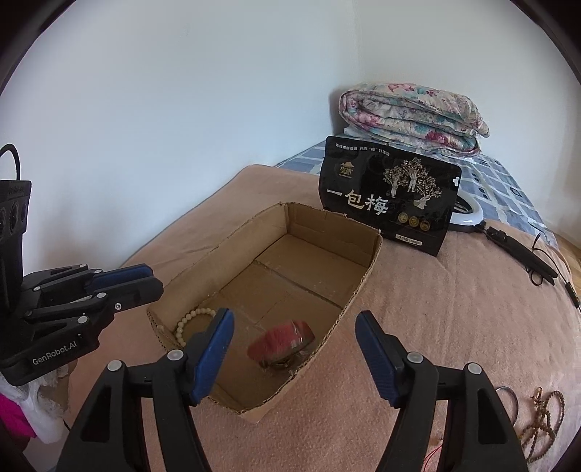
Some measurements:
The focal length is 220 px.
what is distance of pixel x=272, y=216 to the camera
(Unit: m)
0.341 meters
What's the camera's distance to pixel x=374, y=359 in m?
0.083 meters
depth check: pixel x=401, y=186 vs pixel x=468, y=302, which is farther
pixel x=401, y=186
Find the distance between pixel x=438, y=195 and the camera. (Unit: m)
0.280 meters
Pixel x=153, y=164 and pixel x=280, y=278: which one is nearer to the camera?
pixel x=280, y=278
